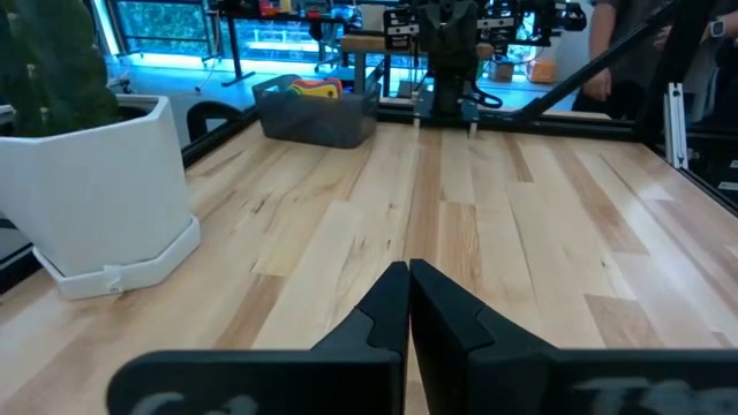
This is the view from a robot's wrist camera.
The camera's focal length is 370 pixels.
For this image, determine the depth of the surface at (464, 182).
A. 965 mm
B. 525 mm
B
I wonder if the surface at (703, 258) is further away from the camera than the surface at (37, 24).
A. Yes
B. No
A
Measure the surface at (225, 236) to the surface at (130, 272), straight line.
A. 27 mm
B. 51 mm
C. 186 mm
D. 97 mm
D
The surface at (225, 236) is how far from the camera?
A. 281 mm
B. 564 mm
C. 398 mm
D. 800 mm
C
